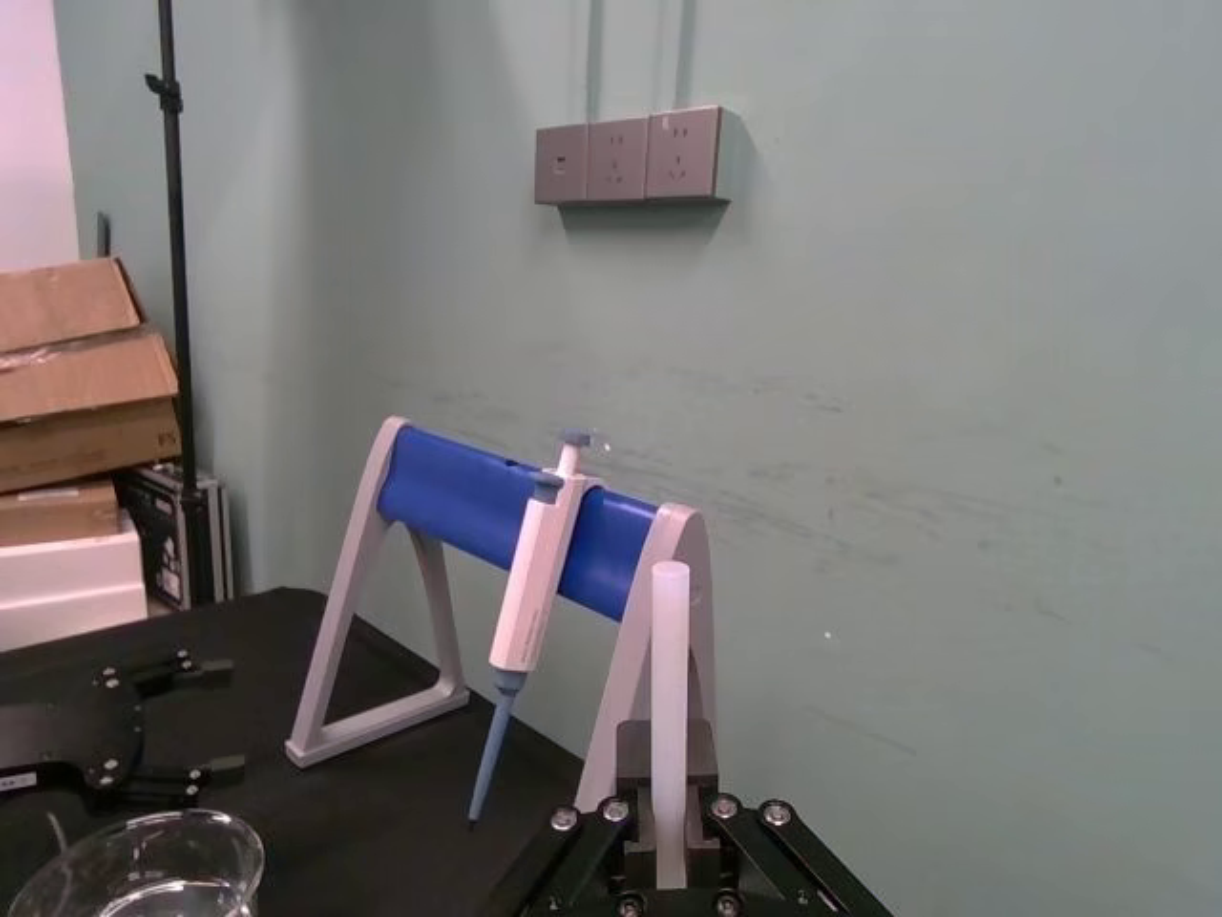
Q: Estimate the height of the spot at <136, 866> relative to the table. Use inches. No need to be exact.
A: 4
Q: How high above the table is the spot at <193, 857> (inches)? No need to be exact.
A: 4
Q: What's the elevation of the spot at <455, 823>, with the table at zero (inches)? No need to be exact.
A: 0
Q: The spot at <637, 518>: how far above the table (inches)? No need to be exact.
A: 10
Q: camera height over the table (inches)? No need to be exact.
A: 15
